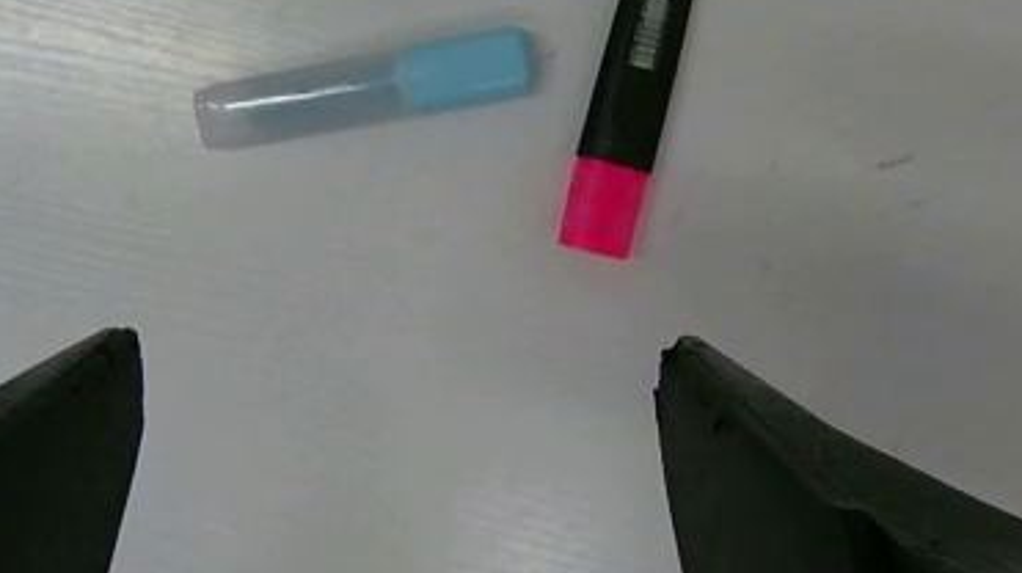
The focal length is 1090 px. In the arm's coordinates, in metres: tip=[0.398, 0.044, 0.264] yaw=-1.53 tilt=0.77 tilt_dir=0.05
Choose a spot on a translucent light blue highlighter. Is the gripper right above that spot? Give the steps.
Translucent light blue highlighter: at (477, 67)
Going straight down, the gripper lands at: (437, 201)
Gap right in the image: about 0.014 m
Gap up in the image: about 0.047 m
Image right, in the arm's axes = (cos(yaw), sin(yaw)) = (cos(-1.53), sin(-1.53)) = (0.041, -0.999)
Image up, in the arm's axes = (-sin(yaw), cos(yaw)) = (0.999, 0.041)
Move = gap right * image right + gap up * image up = 0.014 * (0.041, -0.999) + 0.047 * (0.999, 0.041) = (0.048, -0.012) m
Target = tip + move = (0.398, 0.044) + (0.048, -0.012) = (0.446, 0.032) m
Length of the move = sqrt(0.048^2 + (-0.012)^2) = 0.049 m
Lined up (within 0.02 m)? 0.049 >= 0.02, so no
